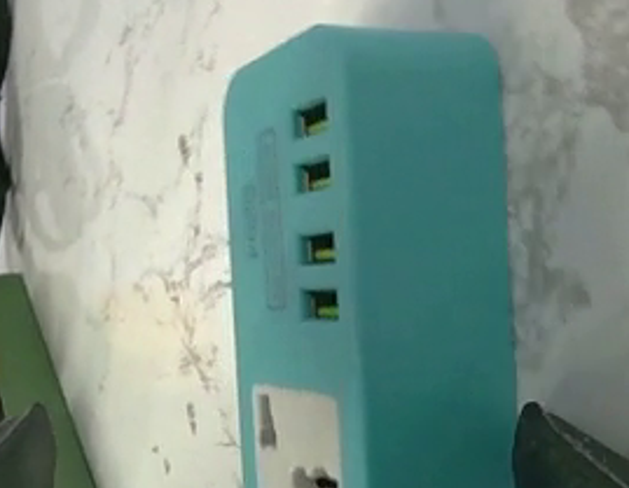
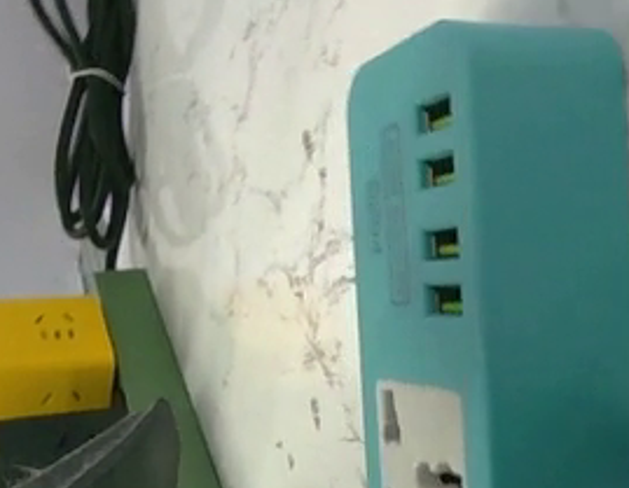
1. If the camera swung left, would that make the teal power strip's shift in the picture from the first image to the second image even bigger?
Yes.
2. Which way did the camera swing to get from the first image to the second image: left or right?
Left.
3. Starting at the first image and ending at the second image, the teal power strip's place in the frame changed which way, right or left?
Right.
